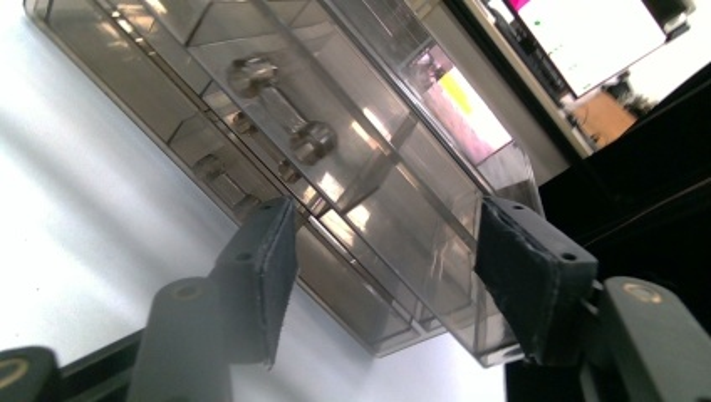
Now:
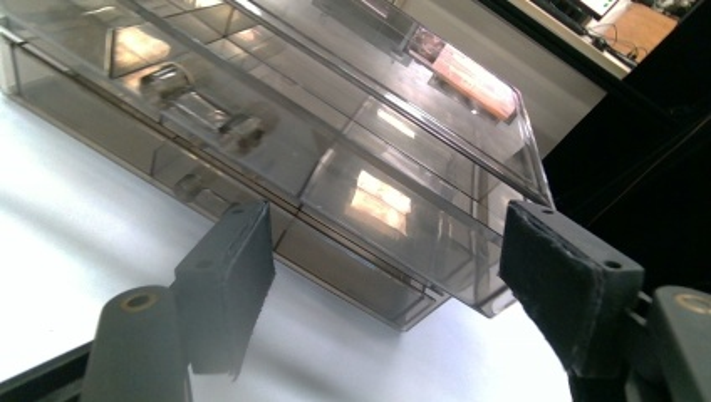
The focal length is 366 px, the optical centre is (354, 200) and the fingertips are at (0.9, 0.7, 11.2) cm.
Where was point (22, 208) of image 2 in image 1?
[26, 146]
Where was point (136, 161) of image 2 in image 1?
[154, 124]
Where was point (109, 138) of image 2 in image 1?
[133, 92]
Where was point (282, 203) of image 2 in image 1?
[299, 206]
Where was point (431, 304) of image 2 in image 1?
[414, 337]
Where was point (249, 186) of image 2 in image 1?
[271, 182]
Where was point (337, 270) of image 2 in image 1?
[331, 283]
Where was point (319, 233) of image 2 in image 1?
[326, 243]
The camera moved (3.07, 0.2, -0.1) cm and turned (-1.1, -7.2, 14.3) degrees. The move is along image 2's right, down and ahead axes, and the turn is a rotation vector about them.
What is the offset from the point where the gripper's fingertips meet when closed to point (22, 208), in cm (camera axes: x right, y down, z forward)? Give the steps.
Match in image 1: (26, 146)
Lens distortion: small
Without the rotation = (26, 146) rotated by (1.1, 7.2, -14.3) degrees = (97, 214)
Parallax in x = 97 - 22 = 75 px
Pixels from centre = 97 - 354 = -257 px
Depth = (focal length * move right - pixels from centre * move ahead) / parallax = (366 * 3.07 - (-257) * (-0.1)) / 75 = (1123.62 - 25.7) / 75 = 1097.92 / 75 = 14.6 cm
Right of the camera = (x - centre x) * depth / focal length = (22 - 354) * 14.6 / 366 = -13.2 cm
Down from the camera = (y - centre y) * depth / focal length = (208 - 200) * 14.6 / 366 = 0.3 cm
From the fingertips = (right, down, depth) - fingertips = (-13.2, 0.3, 14.6) - (0.9, 0.7, 11.2) = (-14.1, -0.4, 3.4) cm
Between the fingers? no
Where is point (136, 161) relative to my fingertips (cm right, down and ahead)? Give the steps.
Match in image 1: (154, 124)
Lens distortion: small
Without the rotation = (154, 124) rotated by (1.1, 7.2, -14.3) degrees = (197, 165)
Parallax in x = 197 - 136 = 61 px
Pixels from centre = 197 - 354 = -157 px
Depth = (focal length * move right - pixels from centre * move ahead) / parallax = (366 * 3.07 - (-157) * (-0.1)) / 61 = (1123.62 - 15.7) / 61 = 1107.92 / 61 = 18.2 cm
Right of the camera = (x - centre x) * depth / focal length = (136 - 354) * 18.2 / 366 = -10.8 cm
Down from the camera = (y - centre y) * depth / focal length = (161 - 200) * 18.2 / 366 = -1.9 cm
From the fingertips = (right, down, depth) - fingertips = (-10.8, -1.9, 18.2) - (0.9, 0.7, 11.2) = (-11.7, -2.6, 7.0) cm
Between the fingers? no
